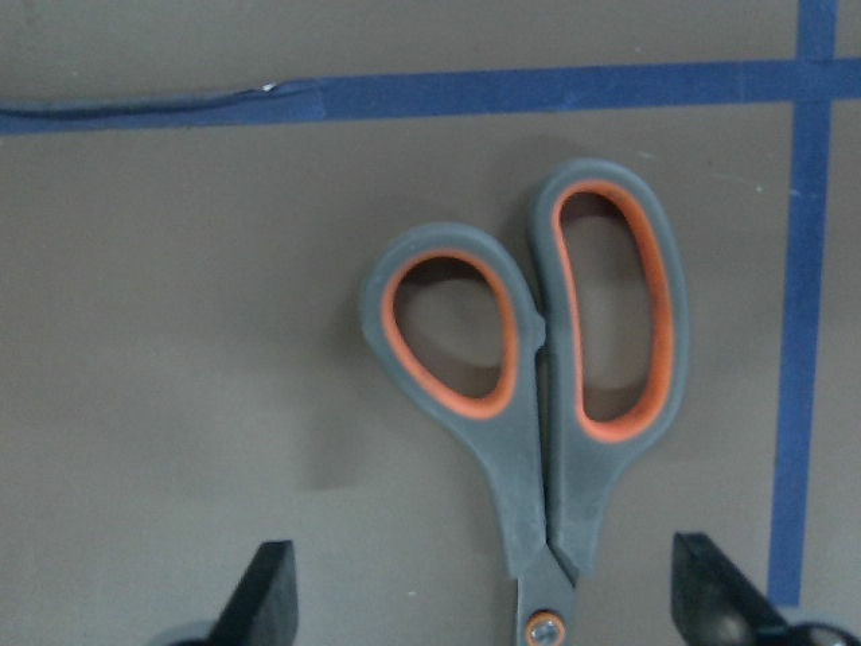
Relative to where the jaws point in the wrist view, the scissors at x=517, y=434 is three centimetres up.
